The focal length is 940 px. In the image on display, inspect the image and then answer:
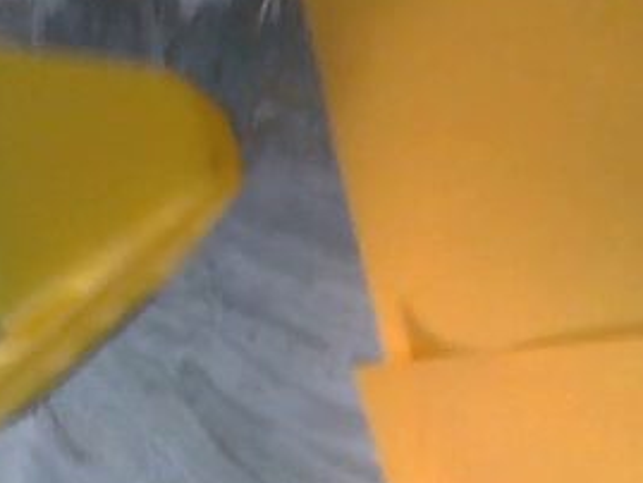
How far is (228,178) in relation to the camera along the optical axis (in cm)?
13.2

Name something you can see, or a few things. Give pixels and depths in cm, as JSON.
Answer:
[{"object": "paper", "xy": [615, 56], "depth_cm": 13.2}]

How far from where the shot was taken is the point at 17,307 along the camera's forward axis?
4.06 inches

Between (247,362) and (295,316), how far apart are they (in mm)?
24

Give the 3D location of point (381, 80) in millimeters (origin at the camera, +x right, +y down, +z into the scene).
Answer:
(11, -30, 171)

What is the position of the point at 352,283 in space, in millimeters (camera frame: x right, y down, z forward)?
(6, 8, 188)

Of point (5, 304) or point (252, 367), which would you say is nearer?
point (5, 304)

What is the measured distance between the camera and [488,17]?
0.489ft

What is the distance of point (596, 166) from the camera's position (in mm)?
138

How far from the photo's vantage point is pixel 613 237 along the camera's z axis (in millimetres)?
138

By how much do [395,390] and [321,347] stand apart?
0.02 m

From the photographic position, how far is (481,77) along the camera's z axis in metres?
0.15

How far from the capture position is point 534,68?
0.471ft

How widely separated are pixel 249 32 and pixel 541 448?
105 mm

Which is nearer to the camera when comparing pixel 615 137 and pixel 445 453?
pixel 615 137

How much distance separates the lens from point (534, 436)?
157 millimetres

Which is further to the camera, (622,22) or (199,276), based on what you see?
(199,276)

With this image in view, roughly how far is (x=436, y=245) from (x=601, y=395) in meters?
0.04
